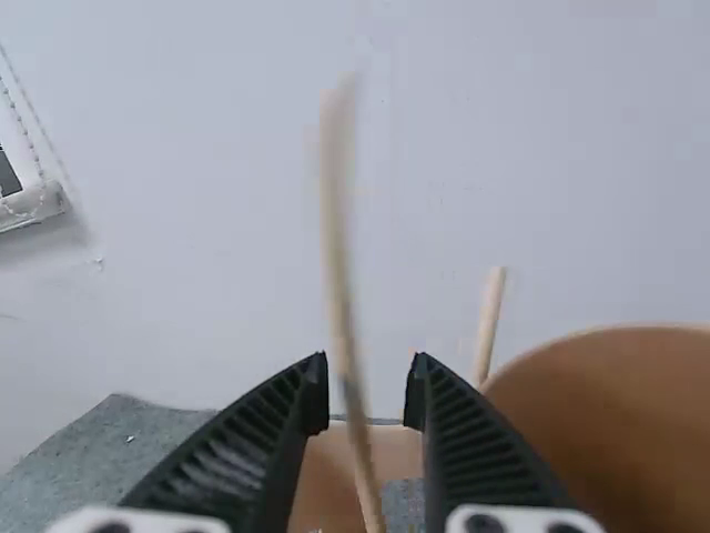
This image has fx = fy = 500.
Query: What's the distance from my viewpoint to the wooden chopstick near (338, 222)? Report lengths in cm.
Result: around 38.5 centimeters
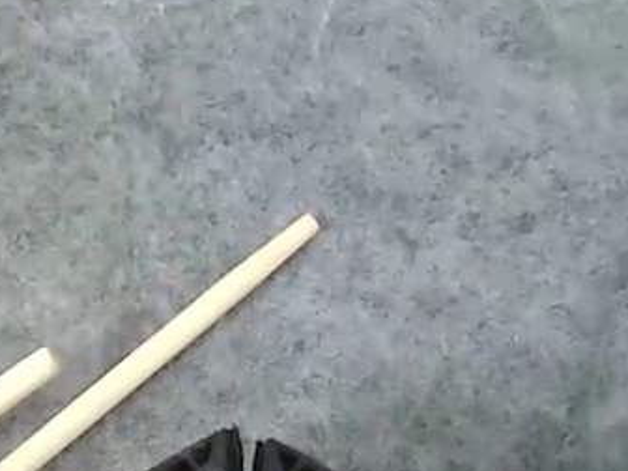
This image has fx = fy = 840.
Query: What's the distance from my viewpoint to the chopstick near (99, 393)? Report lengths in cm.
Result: around 16.0 centimeters
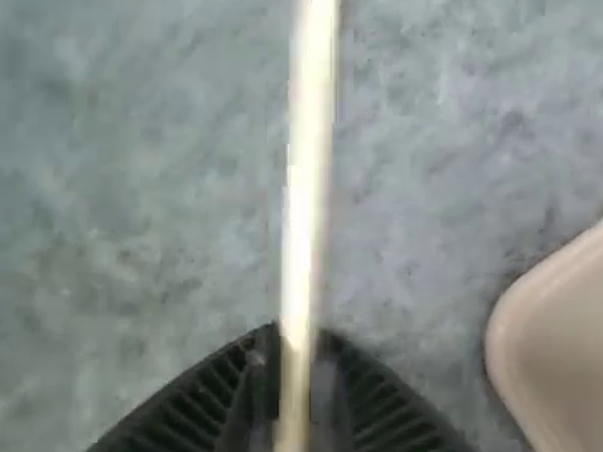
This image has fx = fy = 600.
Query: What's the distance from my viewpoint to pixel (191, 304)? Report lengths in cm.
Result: around 12.6 centimeters
